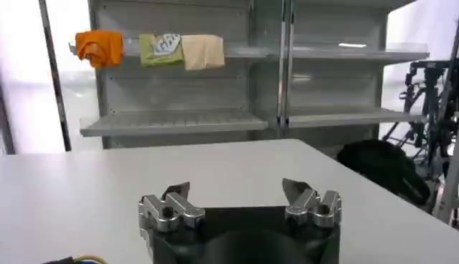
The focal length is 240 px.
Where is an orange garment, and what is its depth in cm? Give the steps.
Location: (99, 43)
Edge pixels: (77, 49), (122, 49)
Span in pixels = 122 − 77 = 45 px
Actual span ≈ 18.9 cm
Depth = focal length × actual span ÷ span in pixels = 240 × 18.9 ÷ 45 = 100.8 cm
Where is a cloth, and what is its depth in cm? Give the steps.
Location: (203, 46)
Edge pixels: (183, 53), (223, 50)
Span in pixels = √((223 − 183)² + (53 − 50)²) = 40 px
Actual span ≈ 18.4 cm
Depth = focal length × actual span ÷ span in pixels = 240 × 18.4 ÷ 40 = 110.4 cm
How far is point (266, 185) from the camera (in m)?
0.42
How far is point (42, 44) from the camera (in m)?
1.50
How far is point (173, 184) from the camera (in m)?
0.43
